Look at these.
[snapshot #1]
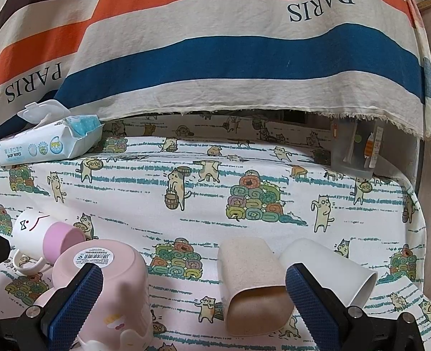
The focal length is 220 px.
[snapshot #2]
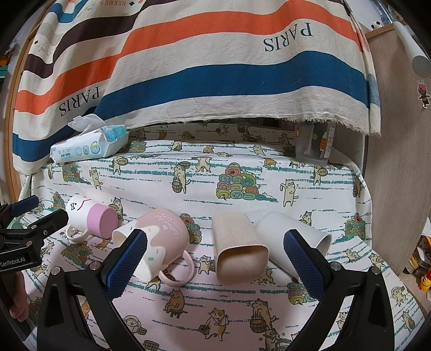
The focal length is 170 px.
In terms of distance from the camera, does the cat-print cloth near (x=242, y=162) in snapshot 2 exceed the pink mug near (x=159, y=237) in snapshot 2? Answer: Yep
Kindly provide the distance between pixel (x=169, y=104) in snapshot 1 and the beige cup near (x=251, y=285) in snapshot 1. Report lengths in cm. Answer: About 26.5 centimetres
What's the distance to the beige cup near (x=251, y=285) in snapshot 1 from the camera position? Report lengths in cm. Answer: About 16.9 centimetres
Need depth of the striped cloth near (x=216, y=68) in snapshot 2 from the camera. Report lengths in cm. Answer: About 26.1 centimetres
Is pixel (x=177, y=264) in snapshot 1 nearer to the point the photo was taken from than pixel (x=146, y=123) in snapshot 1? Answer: Yep
